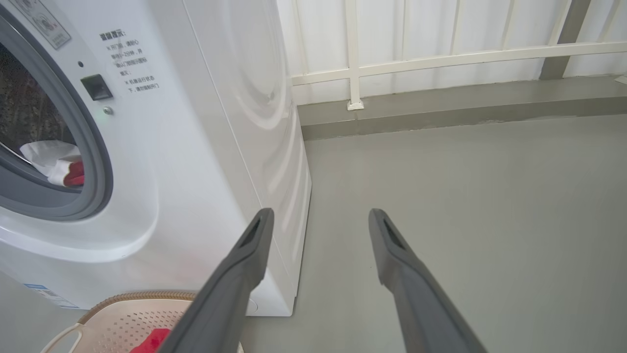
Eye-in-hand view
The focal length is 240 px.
Q1. Depth of the white railed wall @ (440, 49) minus depth of point (323, 266)? Report lengths in inches. Format: JSON
A1. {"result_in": 15.6}

Q2. From the camera, how far is point (274, 278)? Report lengths in inches. Format: JSON
A2. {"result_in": 14.9}

Q3. How far does the camera sit from the low grey kerb @ (440, 113)? Report lengths in inches. Format: JSON
A3. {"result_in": 36.1}

Q4. Is the separation between point (519, 263) and the camera under 50 inches? Format: JSON
A4. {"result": true}

Q5. Which is at less depth: point (226, 268) or point (52, 156)? Format: JSON
A5. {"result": "point (226, 268)"}

Q6. depth from camera for point (356, 30)
Report lengths in inches. Format: JSON
A6. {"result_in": 33.6}

